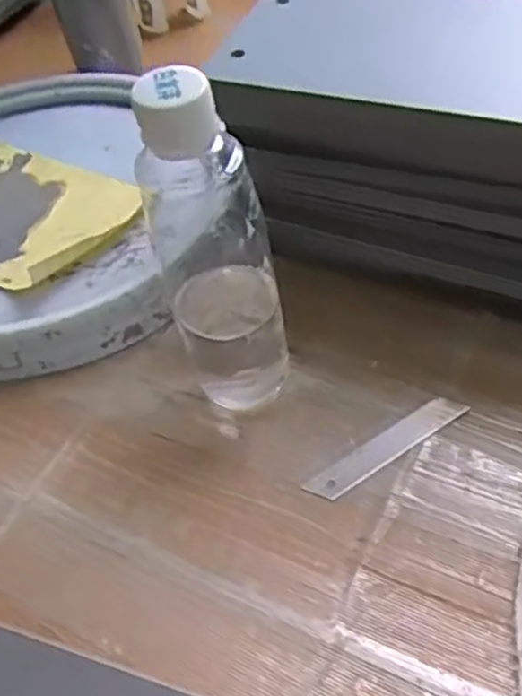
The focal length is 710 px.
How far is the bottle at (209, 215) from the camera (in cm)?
35.3
